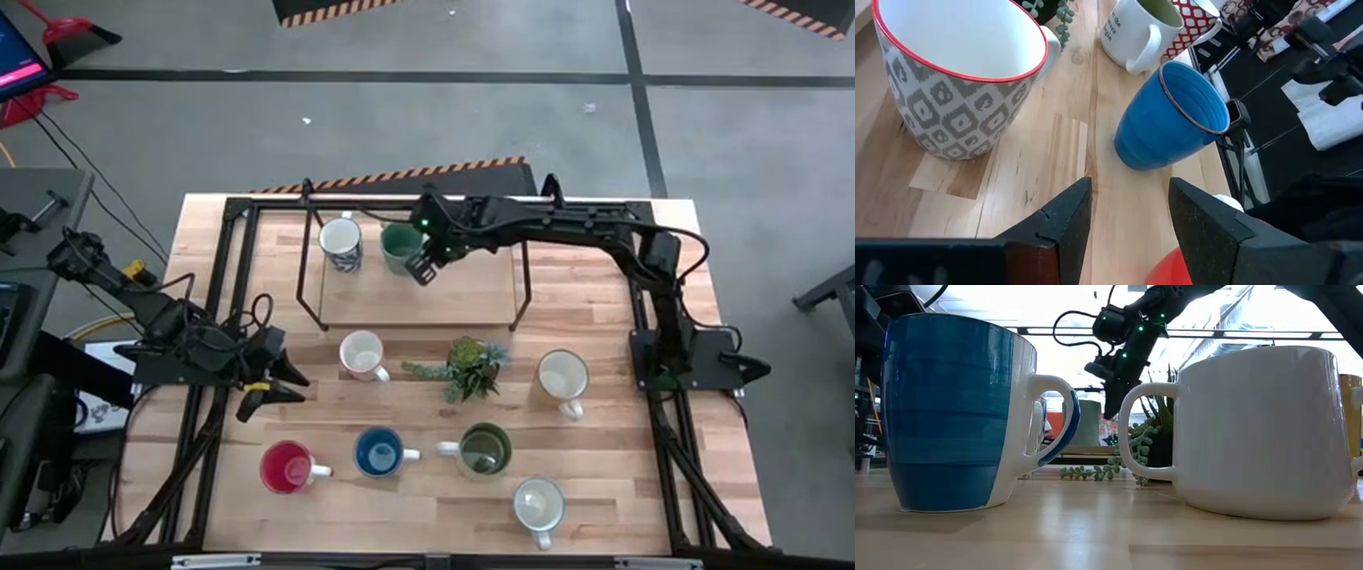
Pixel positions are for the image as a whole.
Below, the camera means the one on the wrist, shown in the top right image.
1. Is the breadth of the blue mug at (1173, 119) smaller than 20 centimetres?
yes
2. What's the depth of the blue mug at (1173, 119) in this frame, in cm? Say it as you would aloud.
twenty-two centimetres
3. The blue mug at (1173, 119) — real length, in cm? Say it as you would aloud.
twelve centimetres
